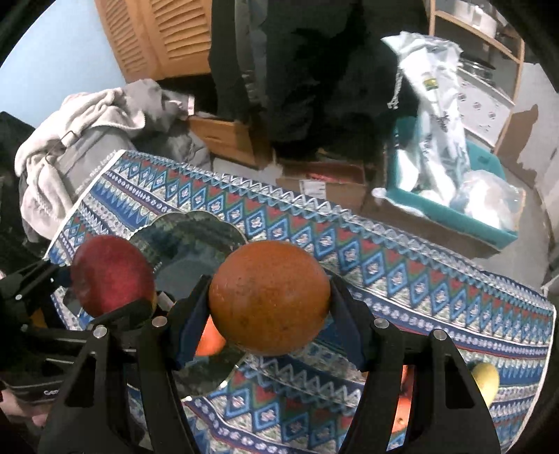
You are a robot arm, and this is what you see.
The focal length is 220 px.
[request] Next: the apple at pixel (111, 275) or point (330, 271), which is closer to the camera?
[reply] The apple at pixel (111, 275)
[request] distance from camera to point (187, 95), in inches? No need to be exact.
[reply] About 30 inches
[request] At what distance from the camera does point (353, 199) appear, in inches? No need to be exact.
[reply] About 23 inches
[request] How far from the camera would you say point (418, 216) is, in inches? No need to be exact.
[reply] About 13 inches
